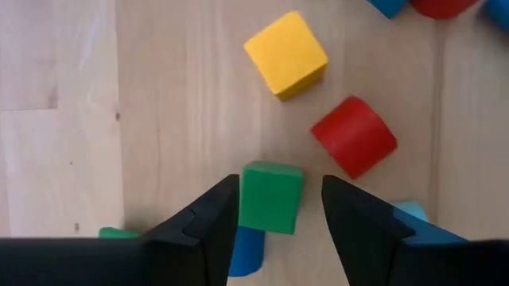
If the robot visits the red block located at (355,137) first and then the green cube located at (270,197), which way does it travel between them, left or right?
Left
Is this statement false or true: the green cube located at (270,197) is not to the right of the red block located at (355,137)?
True
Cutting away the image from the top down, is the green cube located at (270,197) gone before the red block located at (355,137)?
No
